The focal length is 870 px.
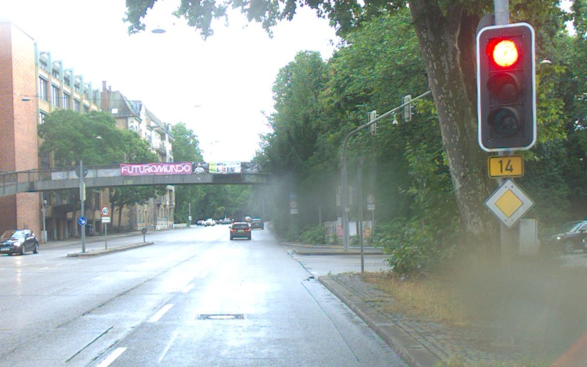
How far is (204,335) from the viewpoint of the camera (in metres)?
11.8

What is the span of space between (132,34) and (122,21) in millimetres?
941

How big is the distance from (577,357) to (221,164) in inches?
2617

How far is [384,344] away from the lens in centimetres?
1096

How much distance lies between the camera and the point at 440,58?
23.0 meters

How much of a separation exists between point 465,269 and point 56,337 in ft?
40.1

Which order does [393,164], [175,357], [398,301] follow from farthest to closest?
[393,164] → [398,301] → [175,357]

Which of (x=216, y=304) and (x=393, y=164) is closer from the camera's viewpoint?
(x=216, y=304)

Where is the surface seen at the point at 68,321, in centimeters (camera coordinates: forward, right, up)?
(1392, -365, -212)

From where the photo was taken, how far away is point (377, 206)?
2120 inches

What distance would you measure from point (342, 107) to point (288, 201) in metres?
9.17

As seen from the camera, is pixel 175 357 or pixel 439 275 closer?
pixel 175 357

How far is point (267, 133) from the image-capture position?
2814 inches

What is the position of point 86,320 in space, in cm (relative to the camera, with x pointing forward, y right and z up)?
(1399, -337, -212)

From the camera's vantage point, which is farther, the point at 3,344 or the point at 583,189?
the point at 583,189

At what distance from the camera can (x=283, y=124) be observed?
234 feet

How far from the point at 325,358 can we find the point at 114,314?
6.21m

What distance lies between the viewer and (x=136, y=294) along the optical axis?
19.3m

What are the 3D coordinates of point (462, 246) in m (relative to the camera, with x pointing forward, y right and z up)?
(22.37, 4.31, -1.53)

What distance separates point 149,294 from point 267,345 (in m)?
8.79

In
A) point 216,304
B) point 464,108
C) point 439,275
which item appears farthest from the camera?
point 464,108

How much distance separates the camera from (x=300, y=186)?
62945mm

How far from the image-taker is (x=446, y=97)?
22.9m
